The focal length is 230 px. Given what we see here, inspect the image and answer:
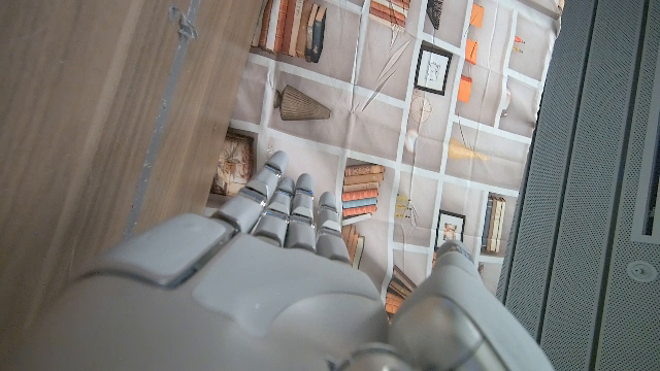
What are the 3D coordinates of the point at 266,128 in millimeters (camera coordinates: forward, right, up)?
(531, -157, 140)

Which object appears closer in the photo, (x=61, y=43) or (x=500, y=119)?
(x=61, y=43)

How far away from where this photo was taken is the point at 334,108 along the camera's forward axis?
57.0cm

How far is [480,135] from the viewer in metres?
0.674

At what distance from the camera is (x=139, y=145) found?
0.745 ft

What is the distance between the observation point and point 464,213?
26.74 inches

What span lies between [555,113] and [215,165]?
1733 mm

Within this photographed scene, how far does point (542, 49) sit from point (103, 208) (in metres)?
1.071

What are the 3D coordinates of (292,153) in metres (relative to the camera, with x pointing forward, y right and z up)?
(0.552, -0.101, 0.091)

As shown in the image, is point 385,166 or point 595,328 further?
point 595,328

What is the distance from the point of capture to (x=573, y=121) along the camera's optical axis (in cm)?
121.4

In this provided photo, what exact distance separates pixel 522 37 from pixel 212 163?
92.0 cm

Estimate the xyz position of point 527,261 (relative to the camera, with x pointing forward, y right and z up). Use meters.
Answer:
(1.238, 1.043, -0.338)

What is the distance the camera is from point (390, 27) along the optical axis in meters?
0.587

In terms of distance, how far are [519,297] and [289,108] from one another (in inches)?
58.06

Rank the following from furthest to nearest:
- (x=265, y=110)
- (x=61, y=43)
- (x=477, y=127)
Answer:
1. (x=477, y=127)
2. (x=265, y=110)
3. (x=61, y=43)

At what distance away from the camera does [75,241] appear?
179mm

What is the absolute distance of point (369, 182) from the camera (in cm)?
60.4

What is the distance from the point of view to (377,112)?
0.596 meters

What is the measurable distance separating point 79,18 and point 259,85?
40.8 centimetres

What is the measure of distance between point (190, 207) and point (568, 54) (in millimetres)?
1935

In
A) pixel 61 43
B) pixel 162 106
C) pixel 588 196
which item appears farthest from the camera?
pixel 588 196

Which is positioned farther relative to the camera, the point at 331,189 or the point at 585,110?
the point at 585,110
